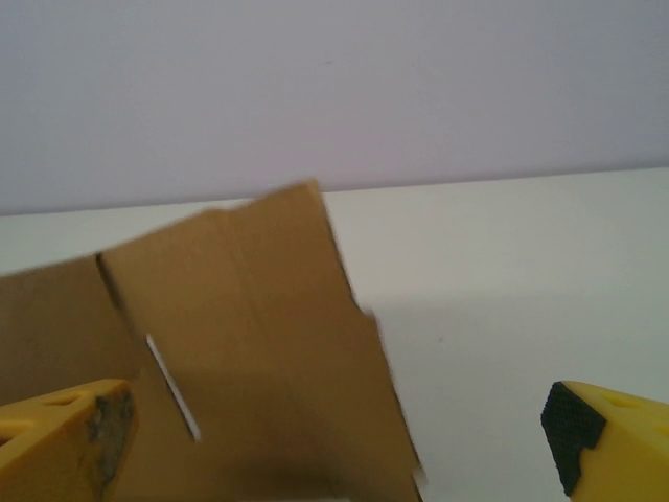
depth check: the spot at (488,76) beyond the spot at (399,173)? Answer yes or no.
no
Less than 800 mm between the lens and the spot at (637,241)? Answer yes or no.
yes
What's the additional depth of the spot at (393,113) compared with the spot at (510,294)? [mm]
127 mm
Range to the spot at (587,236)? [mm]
430 mm
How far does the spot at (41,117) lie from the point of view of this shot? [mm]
562 mm
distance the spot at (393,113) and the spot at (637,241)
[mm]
301 mm
